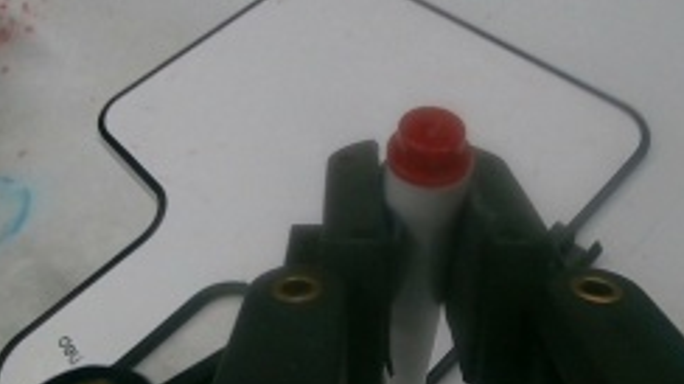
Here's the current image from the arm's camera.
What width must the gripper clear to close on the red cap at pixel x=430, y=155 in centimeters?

I'd estimate 1.1 cm.

